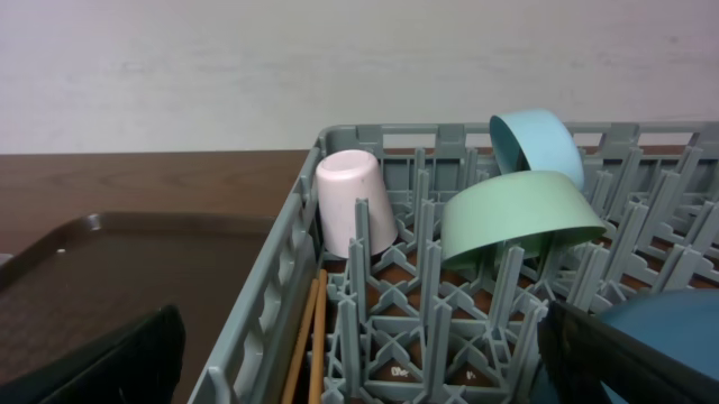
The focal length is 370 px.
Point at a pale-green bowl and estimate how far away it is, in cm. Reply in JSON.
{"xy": [517, 219], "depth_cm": 23.4}
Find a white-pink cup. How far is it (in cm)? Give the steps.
Location: (349, 201)
Edge pixels: (319, 207), (388, 198)
Size in the image = √((388 - 319)² + (207 - 198)²) = 70 px
True size ≈ 6.5 cm
Depth = focal length · true size / size in the image = 370 · 6.5 / 70 = 34.4 cm
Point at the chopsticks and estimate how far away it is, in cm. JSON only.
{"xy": [318, 337], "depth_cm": 26.4}
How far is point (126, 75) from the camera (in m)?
0.580
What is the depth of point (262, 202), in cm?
48.1
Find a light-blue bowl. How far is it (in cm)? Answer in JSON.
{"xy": [537, 137], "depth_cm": 32.1}
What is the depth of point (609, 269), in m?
0.312
